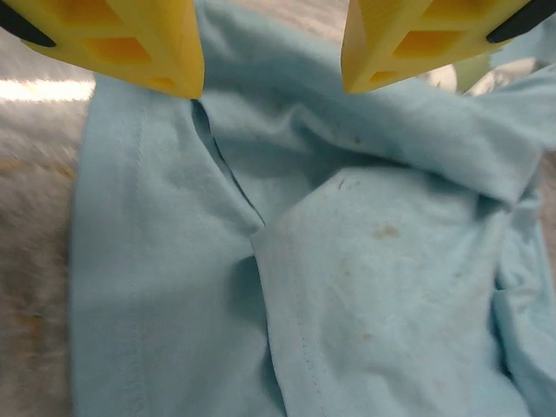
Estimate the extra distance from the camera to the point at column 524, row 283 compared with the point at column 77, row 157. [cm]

The point at column 524, row 283 is farther by 11.6 centimetres.

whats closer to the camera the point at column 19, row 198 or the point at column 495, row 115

That would be the point at column 19, row 198.

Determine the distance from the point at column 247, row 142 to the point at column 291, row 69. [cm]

Just about 3.7 centimetres.

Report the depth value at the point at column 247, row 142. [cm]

It's 15.3 centimetres away.

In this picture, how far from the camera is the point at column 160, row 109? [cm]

13.8 centimetres from the camera.

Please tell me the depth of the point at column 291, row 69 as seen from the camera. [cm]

The depth is 14.9 centimetres.

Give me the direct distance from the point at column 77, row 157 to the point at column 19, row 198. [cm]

Close to 2.2 centimetres.

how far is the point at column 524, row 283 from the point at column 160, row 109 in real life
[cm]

My estimate is 25.5 centimetres.

